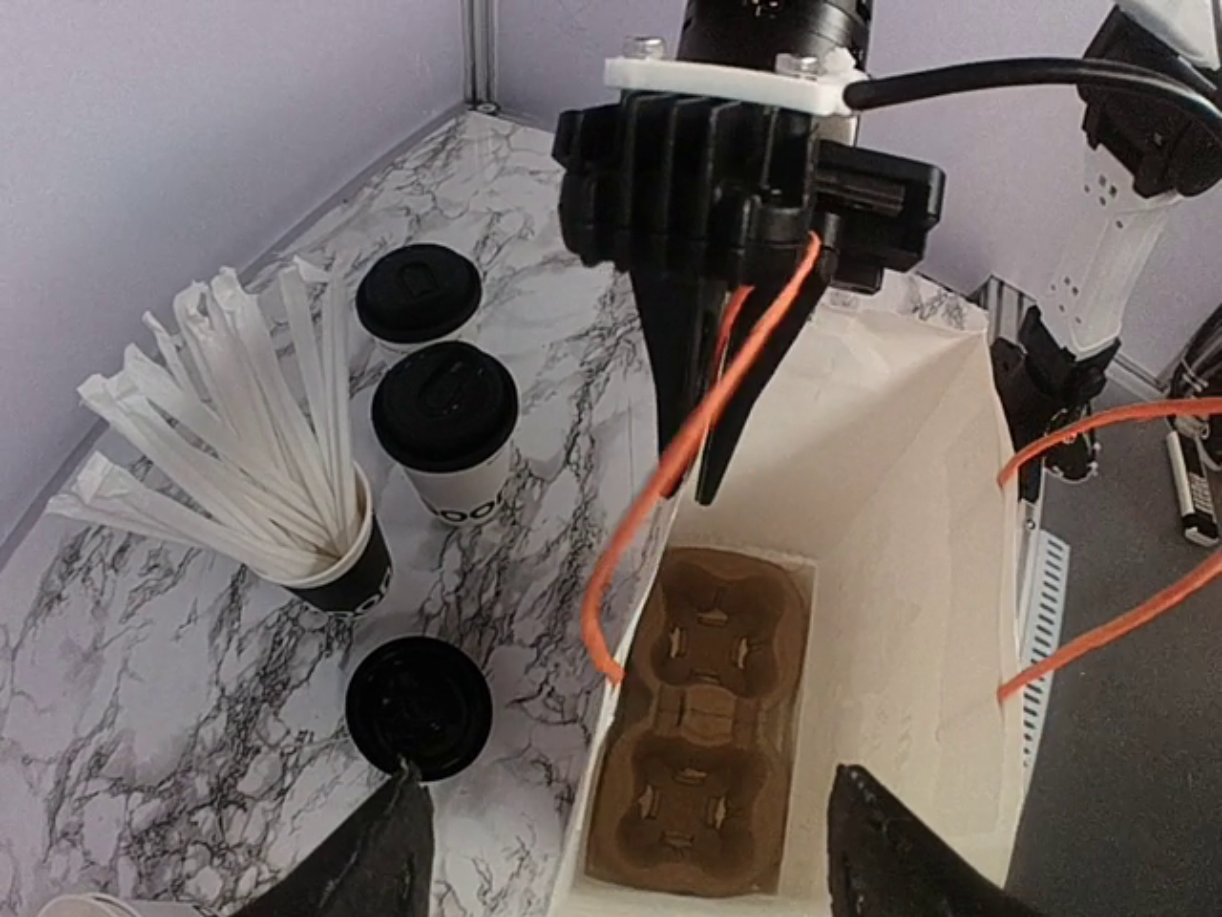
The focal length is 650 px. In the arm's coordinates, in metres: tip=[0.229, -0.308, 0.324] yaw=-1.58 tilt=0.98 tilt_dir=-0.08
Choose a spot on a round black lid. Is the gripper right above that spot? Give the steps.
Round black lid: at (417, 707)
Spot straight below the gripper: (576, 818)
Gap right in the image ≈ -0.101 m
Gap up in the image ≈ 0.064 m
Image right, in the arm's axes = (cos(yaw), sin(yaw)) = (cos(-1.58), sin(-1.58)) = (-0.009, -1.000)
Image up, in the arm's axes = (-sin(yaw), cos(yaw)) = (1.000, -0.009)
Move = gap right · image right + gap up · image up = -0.101 · (-0.009, -1.000) + 0.064 · (1.000, -0.009) = (0.065, 0.100) m
New position = tip + move = (0.229, -0.308) + (0.065, 0.100) = (0.294, -0.208) m
Distance to move = √(0.065² + 0.100²) = 0.119 m
Lined up (within 0.02 m)? 0.119 ≥ 0.02, so no
